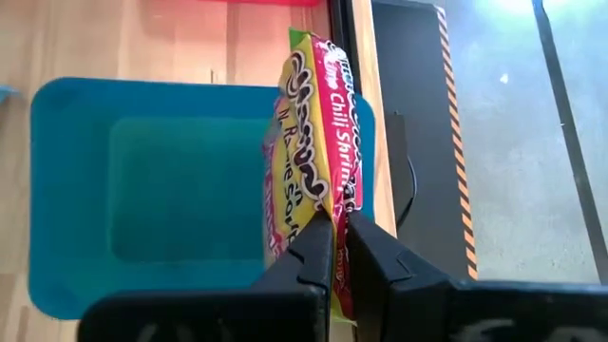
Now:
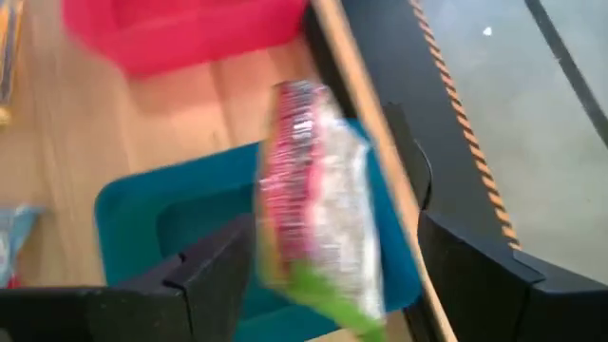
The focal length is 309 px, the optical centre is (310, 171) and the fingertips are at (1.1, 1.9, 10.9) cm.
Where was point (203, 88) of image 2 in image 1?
[213, 28]
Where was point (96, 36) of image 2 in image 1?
out of view
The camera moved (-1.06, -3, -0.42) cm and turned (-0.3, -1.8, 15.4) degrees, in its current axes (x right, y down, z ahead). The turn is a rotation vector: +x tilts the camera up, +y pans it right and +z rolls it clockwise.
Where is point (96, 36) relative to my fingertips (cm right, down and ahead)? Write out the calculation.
Same point in image 1: out of view, so can't triangulate
Estimated depth ≈ 22.4 cm
Right of the camera ≈ -15.8 cm
Down from the camera ≈ -9.9 cm
Offset = (right, down, depth) - fingertips = (-15.8, -9.9, 22.4) - (1.1, 1.9, 10.9) = (-16.9, -11.8, 11.5) cm
Is that point where the fingertips would close? no
